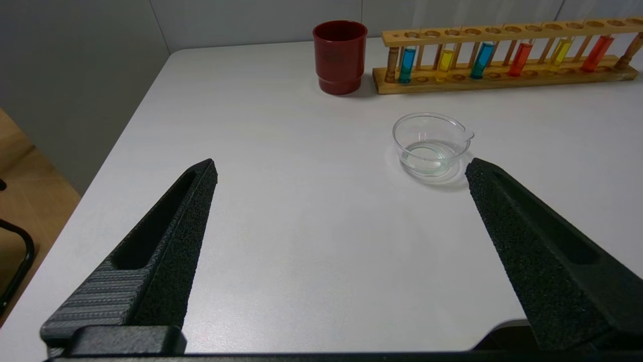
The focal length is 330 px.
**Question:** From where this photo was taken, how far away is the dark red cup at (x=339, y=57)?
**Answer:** roughly 46.9 centimeters

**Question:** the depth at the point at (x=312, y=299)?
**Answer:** roughly 28.7 centimeters

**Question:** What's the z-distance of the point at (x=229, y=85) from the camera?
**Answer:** roughly 55.6 centimeters

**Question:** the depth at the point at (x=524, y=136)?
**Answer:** roughly 42.6 centimeters

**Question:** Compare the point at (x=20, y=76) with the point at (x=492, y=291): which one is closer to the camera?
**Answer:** the point at (x=492, y=291)

